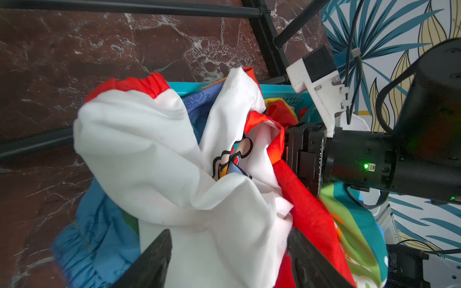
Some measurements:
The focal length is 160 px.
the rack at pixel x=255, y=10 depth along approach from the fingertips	39.5 cm.
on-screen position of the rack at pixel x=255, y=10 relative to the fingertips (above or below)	Above.
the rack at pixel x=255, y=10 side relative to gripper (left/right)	Right.
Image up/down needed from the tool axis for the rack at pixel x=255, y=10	Up.
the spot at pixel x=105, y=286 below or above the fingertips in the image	Below.
